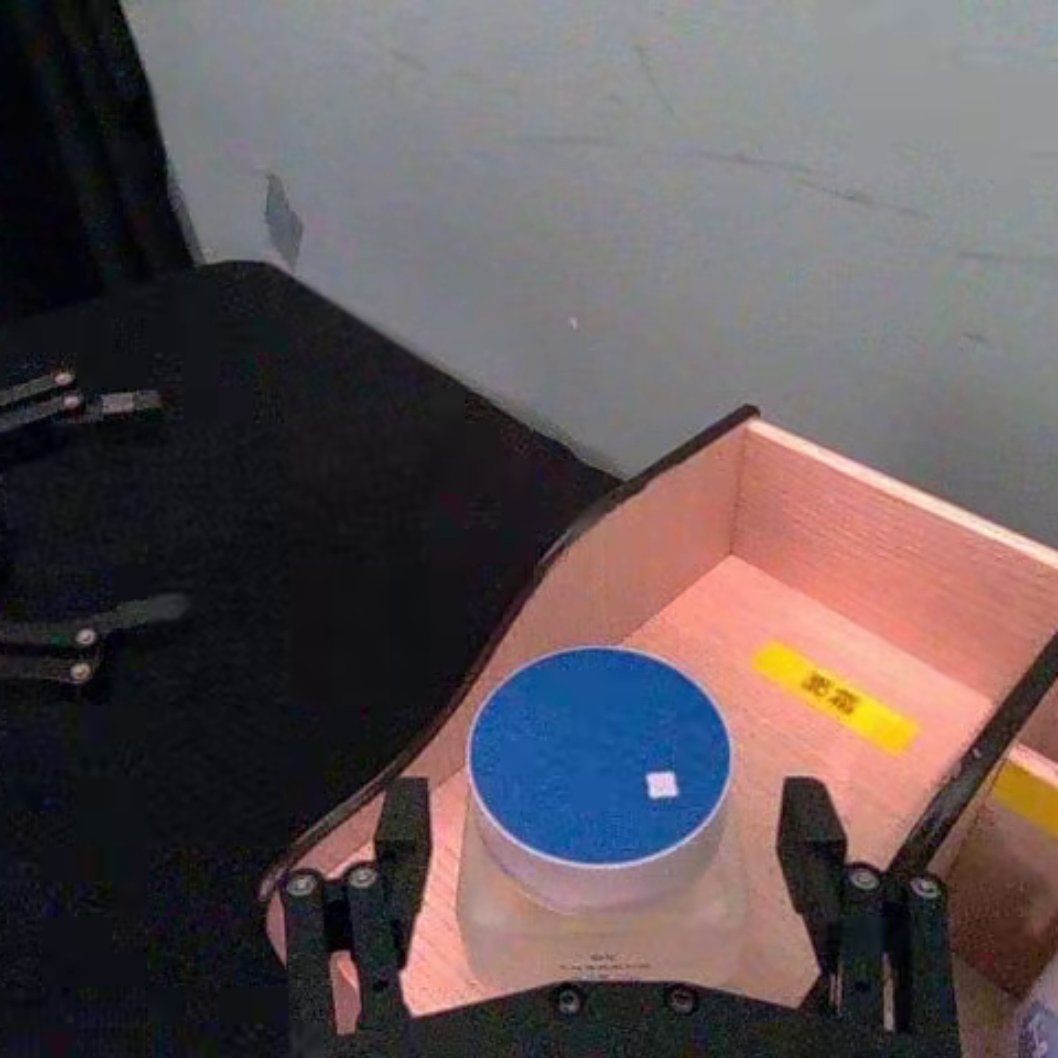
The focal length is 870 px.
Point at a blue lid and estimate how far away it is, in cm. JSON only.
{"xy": [598, 750], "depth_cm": 16.6}
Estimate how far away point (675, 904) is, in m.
0.16
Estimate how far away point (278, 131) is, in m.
0.60
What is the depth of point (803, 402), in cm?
35.7
